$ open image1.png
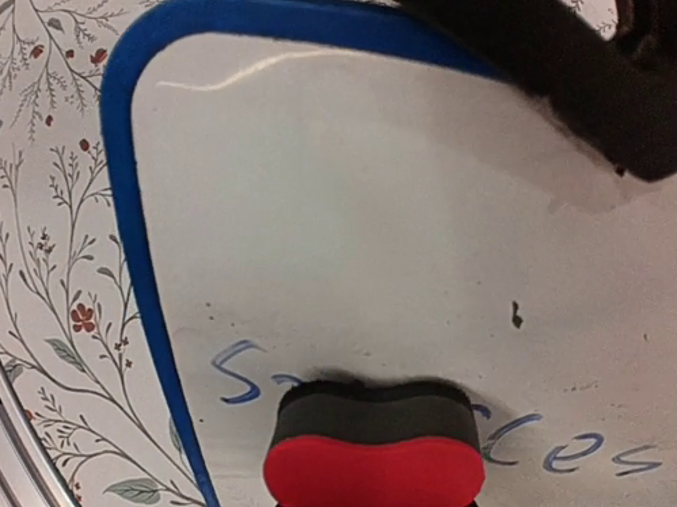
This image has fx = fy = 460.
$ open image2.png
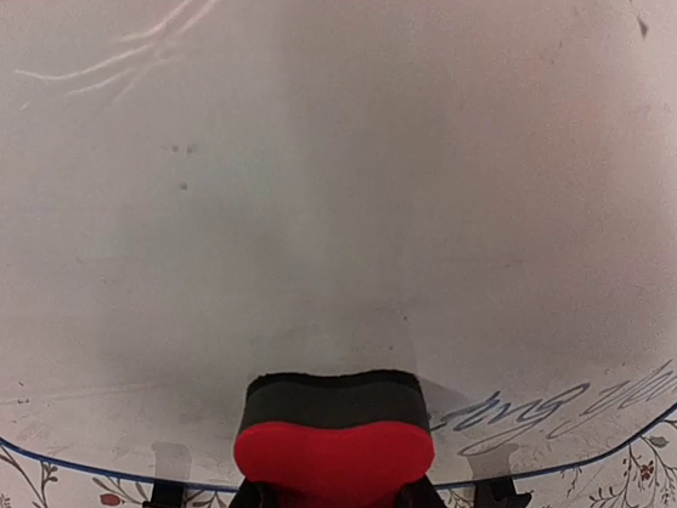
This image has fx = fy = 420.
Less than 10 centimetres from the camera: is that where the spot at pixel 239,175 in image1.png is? Yes.
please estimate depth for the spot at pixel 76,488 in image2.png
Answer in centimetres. About 14.6 centimetres.
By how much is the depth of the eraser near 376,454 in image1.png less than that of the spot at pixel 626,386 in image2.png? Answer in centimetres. 3.6 centimetres.
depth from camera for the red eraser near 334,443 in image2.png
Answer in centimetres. About 6.9 centimetres.
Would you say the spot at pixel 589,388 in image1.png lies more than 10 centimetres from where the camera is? No.
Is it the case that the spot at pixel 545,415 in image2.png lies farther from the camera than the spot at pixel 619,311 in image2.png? Yes.
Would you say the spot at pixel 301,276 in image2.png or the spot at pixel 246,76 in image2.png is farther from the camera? The spot at pixel 301,276 in image2.png.
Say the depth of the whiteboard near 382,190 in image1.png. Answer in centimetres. About 6.2 centimetres.
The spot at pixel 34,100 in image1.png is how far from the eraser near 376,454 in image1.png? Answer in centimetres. About 29.1 centimetres.
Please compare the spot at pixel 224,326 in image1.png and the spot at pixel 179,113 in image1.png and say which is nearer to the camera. The spot at pixel 179,113 in image1.png.
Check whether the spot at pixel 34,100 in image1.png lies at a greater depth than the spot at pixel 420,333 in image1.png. Yes.
